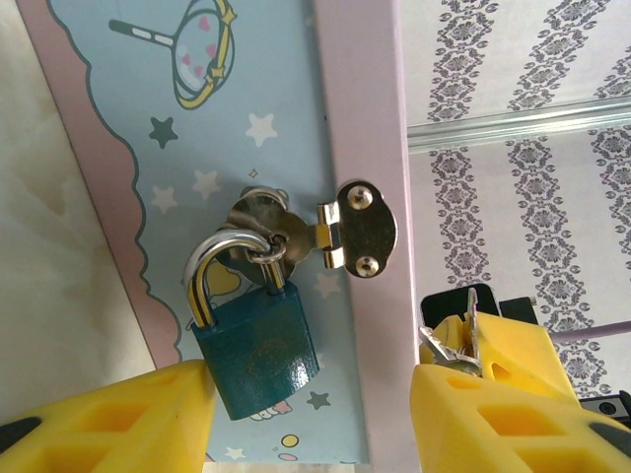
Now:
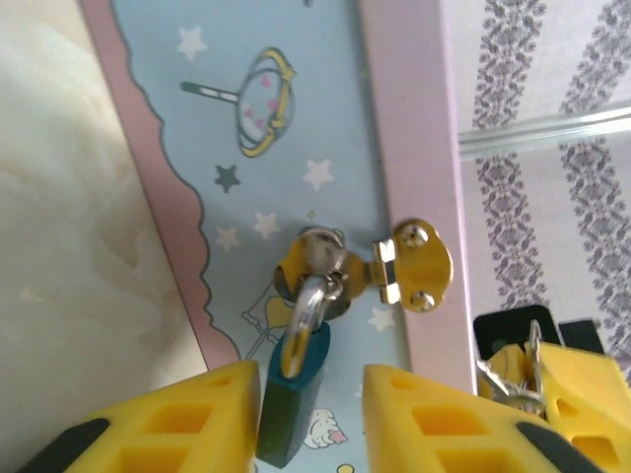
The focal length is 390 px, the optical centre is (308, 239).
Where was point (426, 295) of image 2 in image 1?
[371, 260]
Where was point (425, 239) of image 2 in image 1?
[370, 202]
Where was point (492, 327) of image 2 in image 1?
[438, 304]
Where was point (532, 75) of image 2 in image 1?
[484, 71]
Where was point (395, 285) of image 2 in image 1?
[340, 249]
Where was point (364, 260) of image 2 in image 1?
[308, 223]
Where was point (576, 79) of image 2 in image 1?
[523, 77]
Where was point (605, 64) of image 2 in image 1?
[549, 65]
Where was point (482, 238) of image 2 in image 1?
[434, 229]
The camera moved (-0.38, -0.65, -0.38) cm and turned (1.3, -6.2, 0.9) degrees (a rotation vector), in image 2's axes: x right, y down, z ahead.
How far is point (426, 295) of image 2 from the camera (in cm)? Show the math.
Same point in image 1: (371, 260)
Lens distortion: small
Corrected for the turn = (371, 260) rotated by (-1.3, 6.2, -0.9) degrees = (416, 268)
Disparity in y = 268 − 295 = -27 px
Pixels from centre = 268 − 239 = 29 px
Depth = (focal length × move down − pixels from centre × move ahead) ÷ disparity = (390 × (-0.65) − 29 × (-0.38)) ÷ (-27) = (-253.5 − (-11.02)) ÷ (-27) = -242.48 ÷ (-27) = 9.0 cm
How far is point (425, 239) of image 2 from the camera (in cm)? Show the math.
Same point in image 1: (370, 202)
Lens distortion: small
Corrected for the turn = (370, 202) rotated by (-1.3, 6.2, -0.9) degrees = (413, 209)
Disparity in y = 209 − 239 = -30 px
Pixels from centre = 209 − 239 = -30 px
Depth = (focal length × move down − pixels from centre × move ahead) ÷ disparity = (390 × (-0.65) − (-30) × (-0.38)) ÷ (-30) = (-253.5 − 11.4) ÷ (-30) = -264.9 ÷ (-30) = 8.8 cm
